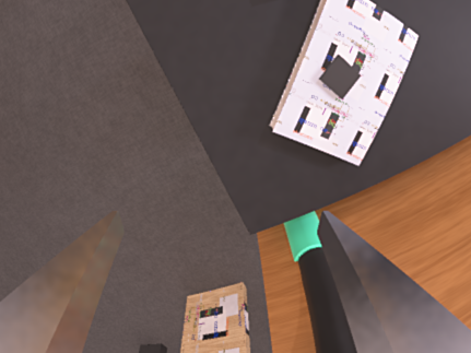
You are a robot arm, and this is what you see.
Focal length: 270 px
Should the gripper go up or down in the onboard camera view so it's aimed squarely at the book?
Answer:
Up
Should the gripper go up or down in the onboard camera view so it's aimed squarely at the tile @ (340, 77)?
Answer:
Up
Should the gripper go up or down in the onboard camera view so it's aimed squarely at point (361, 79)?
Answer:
Up
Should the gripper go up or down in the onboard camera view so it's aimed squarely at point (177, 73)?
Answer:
Up
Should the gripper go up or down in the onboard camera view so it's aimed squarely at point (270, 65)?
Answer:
Up
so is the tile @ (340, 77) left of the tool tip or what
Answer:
No
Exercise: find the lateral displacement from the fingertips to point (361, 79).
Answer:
Right 21.0 cm
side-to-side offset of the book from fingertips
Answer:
Right 21.5 cm
